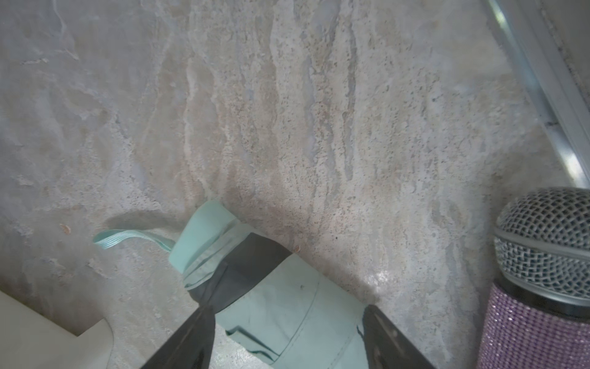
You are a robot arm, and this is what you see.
how far till the fingertips are even with the strap at column 107, row 239
(A) 6.8 cm
(B) 12.0 cm
(A)
is the strap at column 107, row 239 left of the jaws
(A) Yes
(B) No
(A)
